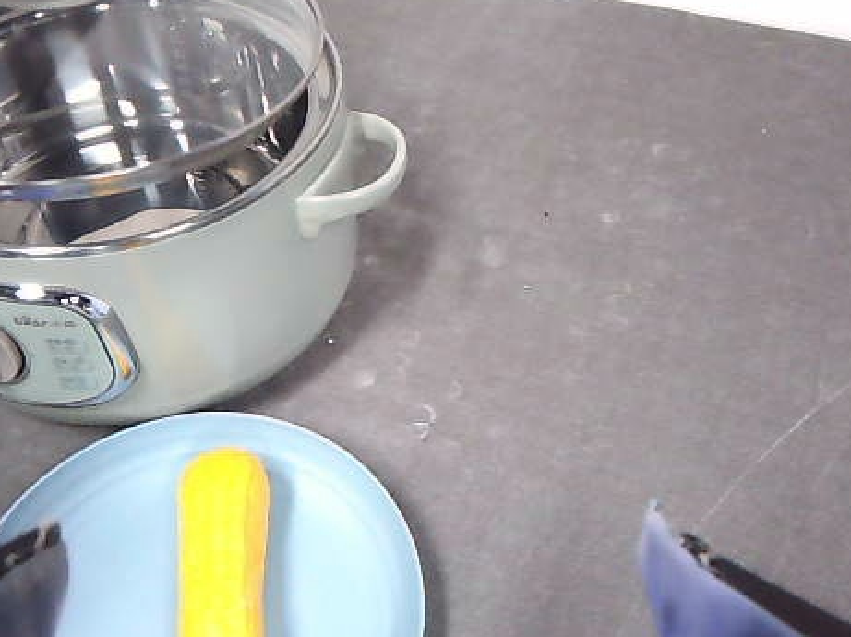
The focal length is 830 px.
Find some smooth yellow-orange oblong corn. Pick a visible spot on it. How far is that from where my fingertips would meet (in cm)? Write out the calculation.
Where the fingertips would meet: pixel (361, 545), depth: about 13.4 cm
Smooth yellow-orange oblong corn: pixel (226, 484), depth: about 37.0 cm
Forward = object depth - fingertip depth = 37.0 - 13.4 = 23.6 cm
Right of the fingertips: about -6.0 cm
Down from the fingertips: about 1.9 cm
Total distance = sqrt(forward^2 + right^2 + down^2) = sqrt(23.6^2 + (-6.0)^2 + 1.9^2) = 24.4 cm
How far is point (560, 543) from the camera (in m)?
0.394
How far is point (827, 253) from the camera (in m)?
0.508
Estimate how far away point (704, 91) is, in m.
0.615
